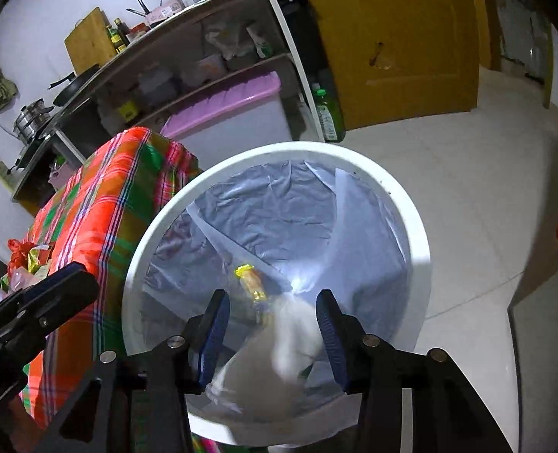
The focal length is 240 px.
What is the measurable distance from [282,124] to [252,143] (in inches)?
5.82

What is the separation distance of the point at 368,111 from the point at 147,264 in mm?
1009

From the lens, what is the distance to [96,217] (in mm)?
191

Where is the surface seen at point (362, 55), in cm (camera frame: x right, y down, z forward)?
(32.7, -66.2, 68.9)

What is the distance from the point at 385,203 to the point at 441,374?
121 millimetres

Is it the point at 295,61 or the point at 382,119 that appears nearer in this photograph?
the point at 295,61

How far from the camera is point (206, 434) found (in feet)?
0.285

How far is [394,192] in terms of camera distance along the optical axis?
0.469ft

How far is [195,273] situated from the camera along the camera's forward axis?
0.819 feet

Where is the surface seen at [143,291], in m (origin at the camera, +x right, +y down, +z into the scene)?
(-0.124, 0.059, 0.184)

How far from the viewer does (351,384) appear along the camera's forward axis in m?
0.059

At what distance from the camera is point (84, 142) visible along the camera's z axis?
0.790m

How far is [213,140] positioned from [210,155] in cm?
7.7

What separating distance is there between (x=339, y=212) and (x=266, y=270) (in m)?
0.154

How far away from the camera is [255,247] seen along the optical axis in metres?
0.308

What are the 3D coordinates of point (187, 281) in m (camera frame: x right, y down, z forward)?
(-0.099, 0.059, 0.238)

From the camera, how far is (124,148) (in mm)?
291

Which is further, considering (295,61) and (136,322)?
(295,61)

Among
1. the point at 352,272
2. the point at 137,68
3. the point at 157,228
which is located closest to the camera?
the point at 157,228

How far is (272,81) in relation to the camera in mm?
777

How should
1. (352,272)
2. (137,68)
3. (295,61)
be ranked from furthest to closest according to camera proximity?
(137,68), (295,61), (352,272)

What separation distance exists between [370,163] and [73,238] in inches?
11.55
